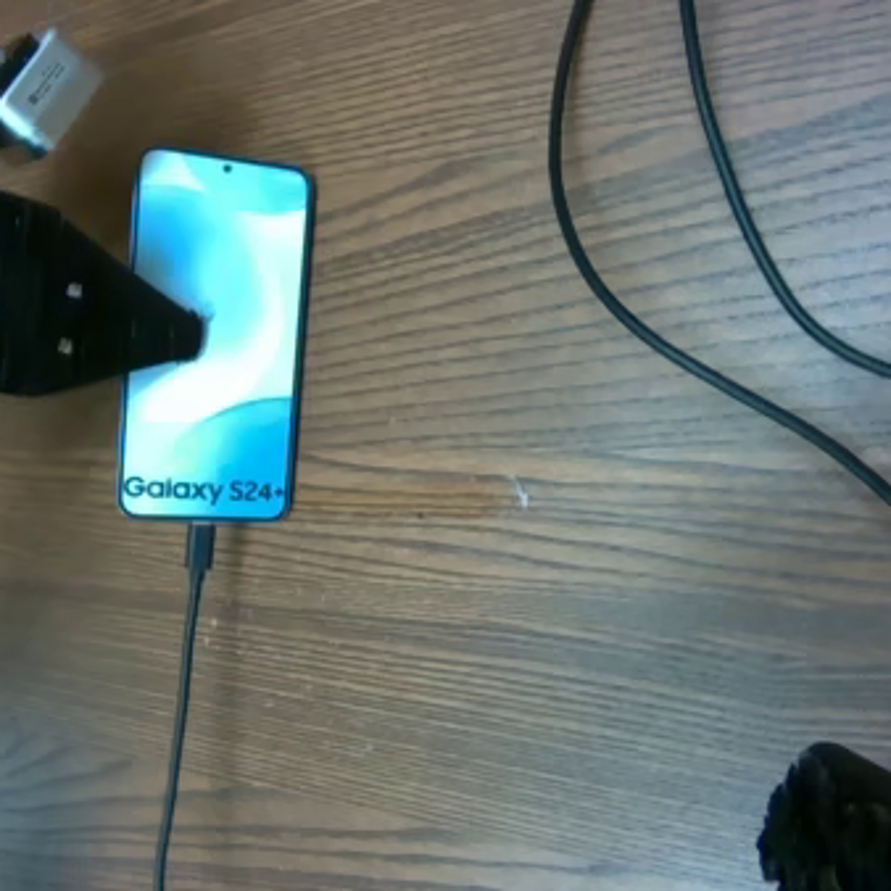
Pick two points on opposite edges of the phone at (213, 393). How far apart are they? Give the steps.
Physical span: about 16.0 cm
Opposite edges: (206, 521), (226, 160)
Apparent span = sqrt((226 - 206)^2 + (521 - 160)^2) = 362 px
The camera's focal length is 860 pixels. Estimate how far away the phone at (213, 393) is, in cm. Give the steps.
Distance from the camera = focal length * physical span / apparent span = 860 * 16.0 / 362 = 38.0 cm
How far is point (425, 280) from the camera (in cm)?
36.1
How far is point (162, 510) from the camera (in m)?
0.39
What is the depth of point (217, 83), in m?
0.41
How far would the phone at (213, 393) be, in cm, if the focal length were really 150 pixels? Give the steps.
Distance from the camera = focal length * physical span / apparent span = 150 * 16.0 / 362 = 6.6 cm
